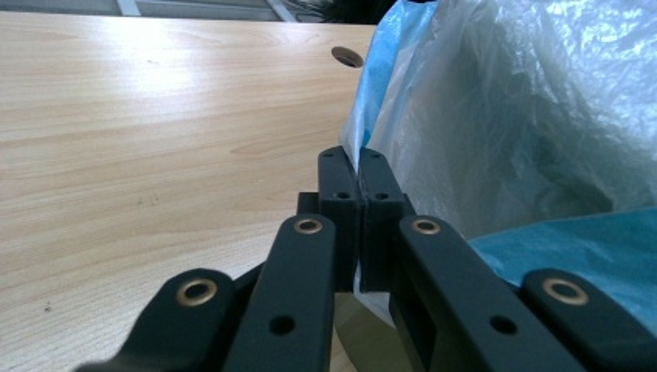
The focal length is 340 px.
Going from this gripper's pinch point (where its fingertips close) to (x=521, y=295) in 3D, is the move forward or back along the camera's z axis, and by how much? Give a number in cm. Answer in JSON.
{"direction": "back", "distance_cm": 4.6}

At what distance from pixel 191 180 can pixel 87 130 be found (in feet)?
0.287

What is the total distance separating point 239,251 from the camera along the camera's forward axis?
0.238m

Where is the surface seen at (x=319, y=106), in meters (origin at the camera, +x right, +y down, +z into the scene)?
(-0.009, -0.089, 0.376)

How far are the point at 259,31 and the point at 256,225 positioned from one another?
29.0 centimetres

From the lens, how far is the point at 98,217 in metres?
0.219

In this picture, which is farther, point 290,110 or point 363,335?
point 290,110

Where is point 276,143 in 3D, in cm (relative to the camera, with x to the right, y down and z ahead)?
(-4.9, -4.0, 31.8)

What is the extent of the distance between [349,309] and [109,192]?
0.596ft

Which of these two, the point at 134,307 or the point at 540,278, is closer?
the point at 540,278

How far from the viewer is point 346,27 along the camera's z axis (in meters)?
0.530

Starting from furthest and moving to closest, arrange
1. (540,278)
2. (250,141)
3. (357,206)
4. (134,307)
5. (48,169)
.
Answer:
(250,141)
(48,169)
(134,307)
(357,206)
(540,278)

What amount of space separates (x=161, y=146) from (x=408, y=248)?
0.838 ft

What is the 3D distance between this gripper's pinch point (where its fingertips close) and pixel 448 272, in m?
0.053

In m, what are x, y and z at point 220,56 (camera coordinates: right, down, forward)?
(-0.119, -0.143, 0.371)

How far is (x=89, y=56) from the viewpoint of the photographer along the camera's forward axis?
11.97 inches

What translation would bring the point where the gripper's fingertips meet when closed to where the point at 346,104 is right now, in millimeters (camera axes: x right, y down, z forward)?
(16, -91, 289)

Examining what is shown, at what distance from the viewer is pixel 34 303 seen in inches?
7.10

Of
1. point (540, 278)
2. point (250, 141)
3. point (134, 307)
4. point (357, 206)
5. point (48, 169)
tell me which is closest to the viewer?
point (540, 278)

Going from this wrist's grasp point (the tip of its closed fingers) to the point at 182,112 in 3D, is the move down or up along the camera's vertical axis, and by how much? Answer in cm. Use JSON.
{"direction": "up", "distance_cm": 6.1}

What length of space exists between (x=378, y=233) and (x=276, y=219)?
0.188m

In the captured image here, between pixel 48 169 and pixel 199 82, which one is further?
pixel 199 82

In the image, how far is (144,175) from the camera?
249 mm

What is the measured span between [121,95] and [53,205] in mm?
118

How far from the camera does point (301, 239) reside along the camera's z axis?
0.230ft

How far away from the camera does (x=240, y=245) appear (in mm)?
242

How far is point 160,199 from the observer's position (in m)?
0.242
